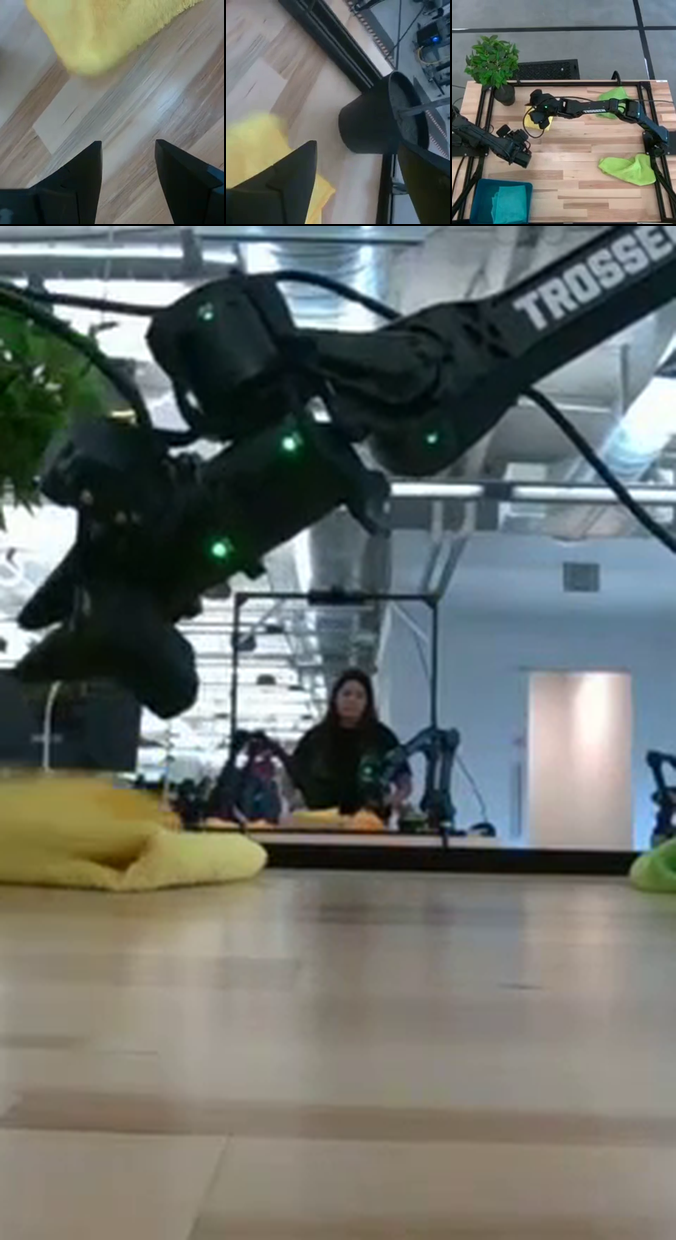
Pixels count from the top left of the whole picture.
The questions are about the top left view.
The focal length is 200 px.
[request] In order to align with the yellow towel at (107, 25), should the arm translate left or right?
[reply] Going by the photo, left.
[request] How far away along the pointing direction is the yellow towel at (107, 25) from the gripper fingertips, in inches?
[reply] Still 4.0 inches.
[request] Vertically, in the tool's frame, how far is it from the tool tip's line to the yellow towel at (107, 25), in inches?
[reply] Shift 2.7 inches up to line up.
